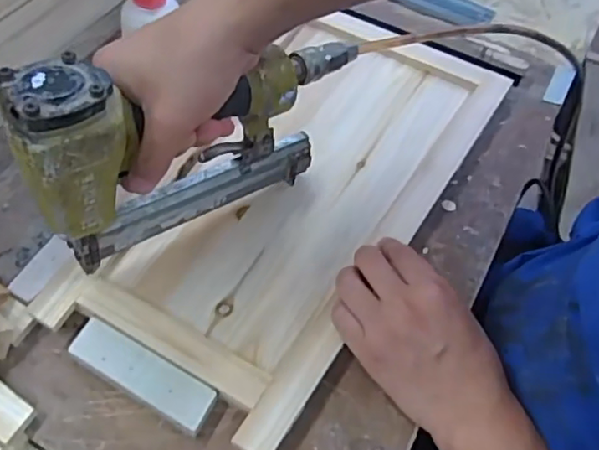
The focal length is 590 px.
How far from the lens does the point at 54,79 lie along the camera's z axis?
1.049 feet

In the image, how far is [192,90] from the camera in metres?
0.35

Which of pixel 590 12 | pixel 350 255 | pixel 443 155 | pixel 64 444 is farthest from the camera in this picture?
pixel 590 12

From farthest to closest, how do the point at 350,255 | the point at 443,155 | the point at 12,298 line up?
the point at 443,155 > the point at 350,255 > the point at 12,298

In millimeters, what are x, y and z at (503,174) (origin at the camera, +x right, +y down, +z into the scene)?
(192, -47, 574)

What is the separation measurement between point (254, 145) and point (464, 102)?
0.859 ft

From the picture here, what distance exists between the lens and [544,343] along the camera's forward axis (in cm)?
41.1

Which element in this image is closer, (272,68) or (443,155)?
(272,68)

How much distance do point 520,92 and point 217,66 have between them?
41.2cm

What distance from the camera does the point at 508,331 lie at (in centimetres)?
45.4

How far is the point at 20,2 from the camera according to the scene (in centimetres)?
52.6

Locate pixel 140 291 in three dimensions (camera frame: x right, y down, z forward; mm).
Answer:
(-122, 51, 448)

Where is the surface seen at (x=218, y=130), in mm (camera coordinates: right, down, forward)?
(-54, -63, 391)

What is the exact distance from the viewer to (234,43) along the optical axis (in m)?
0.35

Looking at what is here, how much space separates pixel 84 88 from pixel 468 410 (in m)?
0.30

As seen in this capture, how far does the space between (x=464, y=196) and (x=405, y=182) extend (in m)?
0.06

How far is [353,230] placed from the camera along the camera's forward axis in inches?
20.15

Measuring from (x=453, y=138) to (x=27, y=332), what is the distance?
420 mm

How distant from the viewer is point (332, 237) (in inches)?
19.79

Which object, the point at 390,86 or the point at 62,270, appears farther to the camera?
the point at 390,86

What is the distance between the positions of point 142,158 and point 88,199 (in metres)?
0.04

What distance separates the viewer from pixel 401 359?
40.0 cm

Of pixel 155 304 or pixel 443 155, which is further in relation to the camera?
pixel 443 155
